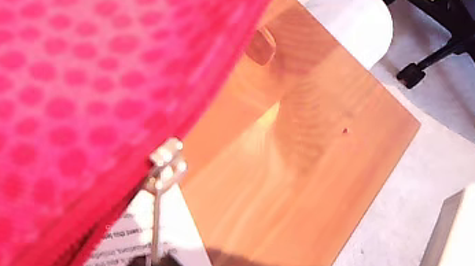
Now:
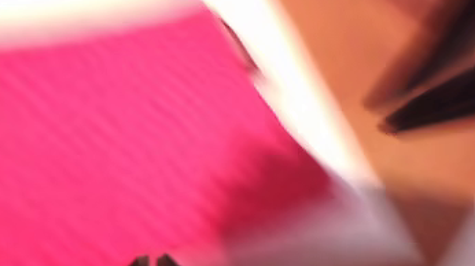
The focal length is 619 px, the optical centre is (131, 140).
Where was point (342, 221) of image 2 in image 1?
out of view
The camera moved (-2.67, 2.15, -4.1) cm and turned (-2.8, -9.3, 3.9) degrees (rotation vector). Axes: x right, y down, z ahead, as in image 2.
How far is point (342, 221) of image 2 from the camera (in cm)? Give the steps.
Match in image 1: out of view, so can't triangulate
Depth ≈ 32.2 cm
